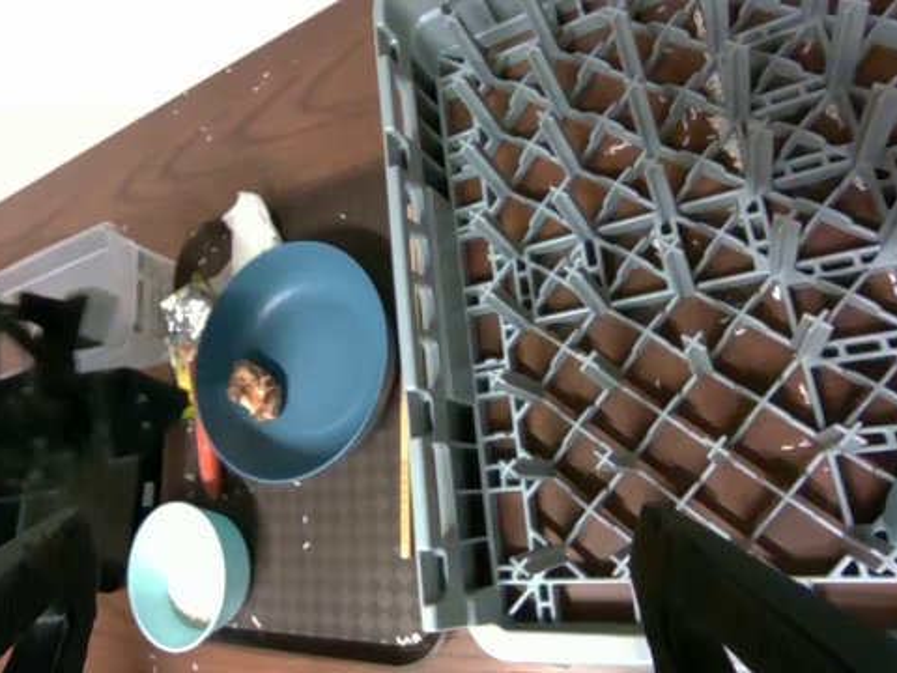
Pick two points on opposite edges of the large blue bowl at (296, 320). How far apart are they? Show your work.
Real size ≈ 19.9 cm
Edges: (294, 243), (294, 479)
Size in the image = 479 - 243 = 236 px
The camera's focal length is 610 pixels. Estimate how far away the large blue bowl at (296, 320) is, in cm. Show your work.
Distance = focal length · real size / size in the image = 610 · 19.9 / 236 = 51.4 cm
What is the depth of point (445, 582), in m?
0.359
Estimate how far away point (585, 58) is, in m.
0.450
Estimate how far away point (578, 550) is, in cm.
39.1
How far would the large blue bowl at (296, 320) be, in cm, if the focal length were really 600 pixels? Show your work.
Distance = focal length · real size / size in the image = 600 · 19.9 / 236 = 50.6 cm
